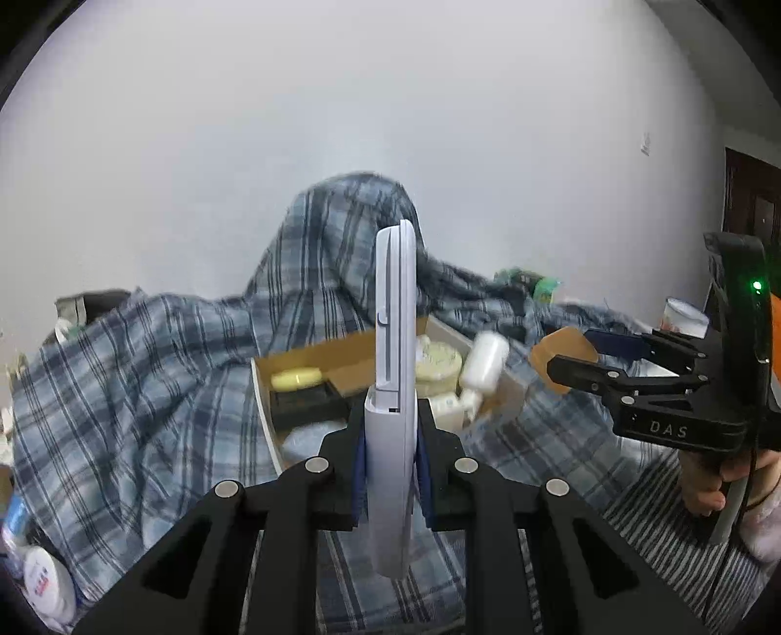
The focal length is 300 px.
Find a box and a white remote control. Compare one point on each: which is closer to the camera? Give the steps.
Box: pixel (342, 357), depth ≈ 36.3 cm
White remote control: pixel (394, 371), depth ≈ 9.2 cm
Compare the depths: 9.2 < 36.3
Closer: white remote control
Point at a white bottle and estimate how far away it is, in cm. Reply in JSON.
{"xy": [483, 362], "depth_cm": 28.0}
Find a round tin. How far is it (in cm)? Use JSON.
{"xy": [437, 362], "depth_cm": 30.1}
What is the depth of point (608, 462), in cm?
21.3
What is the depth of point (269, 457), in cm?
24.3
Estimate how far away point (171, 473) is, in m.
0.193
